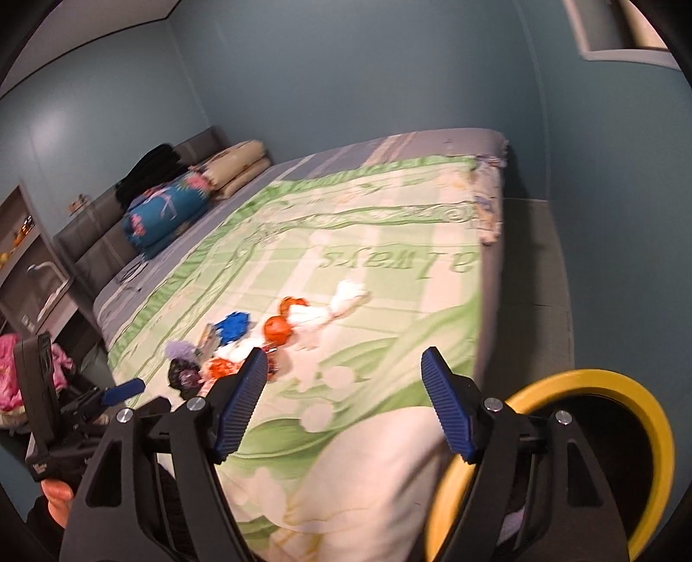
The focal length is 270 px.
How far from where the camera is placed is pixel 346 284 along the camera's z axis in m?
0.48

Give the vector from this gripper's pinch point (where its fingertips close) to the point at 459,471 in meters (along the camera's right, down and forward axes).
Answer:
(0.096, 0.127, 0.039)

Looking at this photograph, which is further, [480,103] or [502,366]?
[480,103]

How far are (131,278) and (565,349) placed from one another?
2.20 meters

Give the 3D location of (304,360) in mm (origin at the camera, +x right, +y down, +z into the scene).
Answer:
(-67, 129, 415)

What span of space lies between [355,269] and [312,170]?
42.96 inches

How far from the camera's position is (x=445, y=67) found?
1041 millimetres

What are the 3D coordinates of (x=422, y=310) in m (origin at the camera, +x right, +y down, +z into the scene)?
(0.122, 0.047, 0.411)

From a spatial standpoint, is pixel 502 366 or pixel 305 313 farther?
pixel 502 366

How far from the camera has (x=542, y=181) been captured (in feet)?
3.94

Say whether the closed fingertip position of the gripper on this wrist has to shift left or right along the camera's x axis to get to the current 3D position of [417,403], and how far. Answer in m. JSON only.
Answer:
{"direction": "right", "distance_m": 0.090}

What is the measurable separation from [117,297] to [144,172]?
0.83 m

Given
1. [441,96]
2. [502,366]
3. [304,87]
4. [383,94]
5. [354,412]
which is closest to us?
[354,412]

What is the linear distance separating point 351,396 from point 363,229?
0.42 metres

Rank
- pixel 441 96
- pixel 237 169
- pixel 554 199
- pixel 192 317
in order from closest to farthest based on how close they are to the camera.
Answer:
pixel 192 317, pixel 554 199, pixel 441 96, pixel 237 169

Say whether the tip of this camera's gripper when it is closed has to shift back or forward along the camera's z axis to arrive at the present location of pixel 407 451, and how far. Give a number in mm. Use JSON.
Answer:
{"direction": "forward", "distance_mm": 127}

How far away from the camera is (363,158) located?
127.3cm

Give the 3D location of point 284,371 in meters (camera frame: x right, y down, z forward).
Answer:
(-0.100, 0.148, 0.411)

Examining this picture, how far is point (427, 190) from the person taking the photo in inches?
27.34

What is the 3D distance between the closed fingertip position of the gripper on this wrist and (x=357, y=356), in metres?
0.27

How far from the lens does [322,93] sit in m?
1.49

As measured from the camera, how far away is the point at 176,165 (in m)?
1.46

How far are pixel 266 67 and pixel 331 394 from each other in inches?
85.54

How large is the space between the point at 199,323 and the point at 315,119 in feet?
5.46

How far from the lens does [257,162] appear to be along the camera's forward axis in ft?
6.48

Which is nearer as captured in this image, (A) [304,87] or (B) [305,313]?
(B) [305,313]

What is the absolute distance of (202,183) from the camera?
1.53 metres
